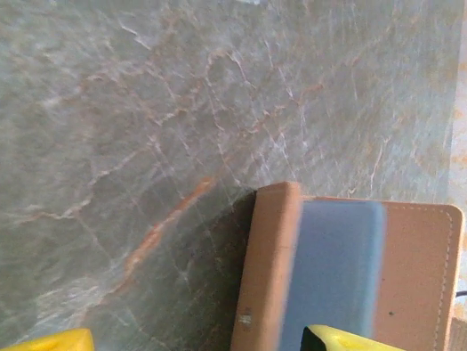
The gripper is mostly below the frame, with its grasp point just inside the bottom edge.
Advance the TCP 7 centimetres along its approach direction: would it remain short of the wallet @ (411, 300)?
Nope.
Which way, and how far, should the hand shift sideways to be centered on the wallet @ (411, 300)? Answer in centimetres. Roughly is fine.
Right 8 centimetres.
